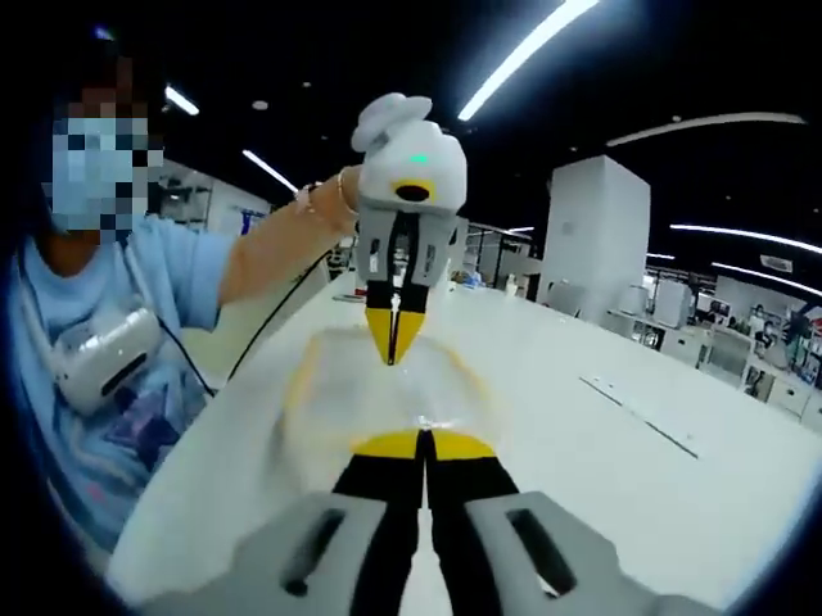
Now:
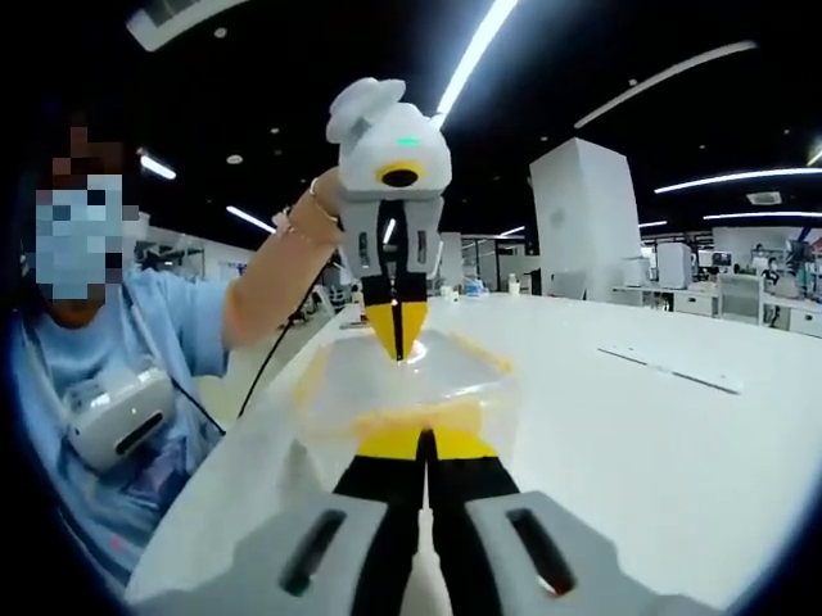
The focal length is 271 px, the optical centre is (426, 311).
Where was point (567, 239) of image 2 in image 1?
[573, 251]
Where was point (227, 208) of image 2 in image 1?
[244, 152]
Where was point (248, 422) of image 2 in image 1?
[237, 391]
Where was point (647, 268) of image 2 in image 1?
[645, 299]
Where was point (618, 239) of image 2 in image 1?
[623, 263]
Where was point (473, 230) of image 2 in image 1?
[482, 220]
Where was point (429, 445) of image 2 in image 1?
on the gripper
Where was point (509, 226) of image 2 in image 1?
[519, 224]
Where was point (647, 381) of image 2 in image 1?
[617, 424]
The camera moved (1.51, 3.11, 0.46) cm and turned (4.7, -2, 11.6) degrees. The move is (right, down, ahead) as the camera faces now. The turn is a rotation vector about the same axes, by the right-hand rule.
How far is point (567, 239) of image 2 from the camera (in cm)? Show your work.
Same point in image 1: (573, 251)
Lens distortion: too large to triangulate
Depth by eye ~ 292.0 cm
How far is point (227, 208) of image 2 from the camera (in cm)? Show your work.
Same point in image 1: (244, 152)
Lens distortion: too large to triangulate
Depth by eye ~ 396.7 cm
